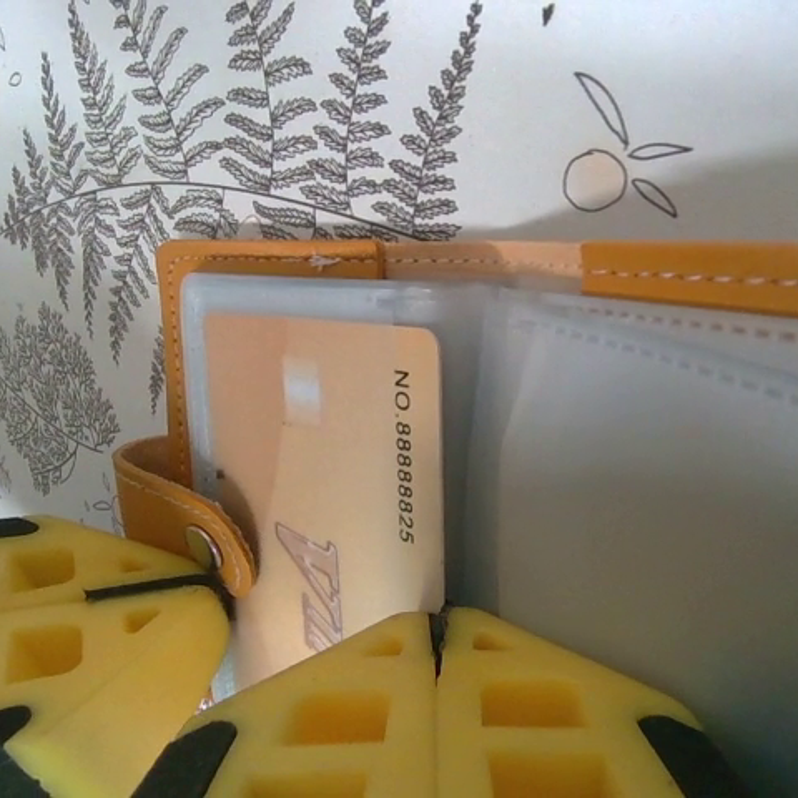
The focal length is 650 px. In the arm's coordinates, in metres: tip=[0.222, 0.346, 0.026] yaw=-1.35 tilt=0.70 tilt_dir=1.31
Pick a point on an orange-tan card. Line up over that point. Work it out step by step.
Orange-tan card: at (325, 408)
Going straight down, the gripper lands at: (486, 608)
Offset right in the picture: about -0.018 m
Offset up in the picture: about 0.033 m
Picture right, in the arm's axes = (cos(yaw), sin(yaw)) = (cos(-1.35), sin(-1.35)) = (0.219, -0.976)
Picture up, in the arm's axes = (-sin(yaw), cos(yaw)) = (0.976, 0.219)
Move = offset right * picture right + offset up * picture up = -0.018 * (0.219, -0.976) + 0.033 * (0.976, 0.219) = (0.028, 0.025) m
Goal = tip + move = (0.222, 0.346) + (0.028, 0.025) = (0.250, 0.371) m
Length of the move = sqrt(0.028^2 + 0.025^2) = 0.038 m
Lined up to begin with (within 0.02 m)? 0.038 >= 0.02, so no
